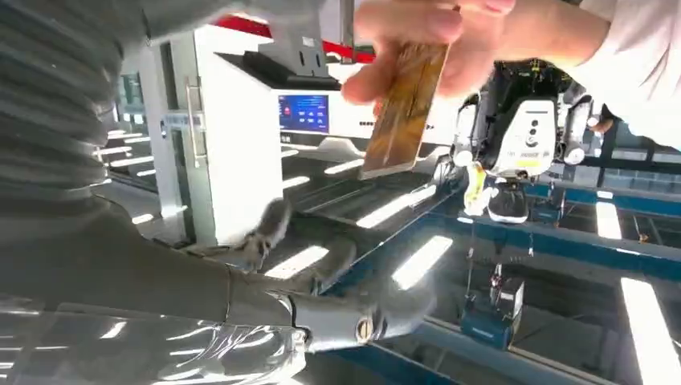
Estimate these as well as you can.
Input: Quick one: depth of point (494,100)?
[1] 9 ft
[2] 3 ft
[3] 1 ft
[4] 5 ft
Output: [4] 5 ft
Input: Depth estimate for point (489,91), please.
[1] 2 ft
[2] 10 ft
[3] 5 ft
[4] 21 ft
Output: [3] 5 ft
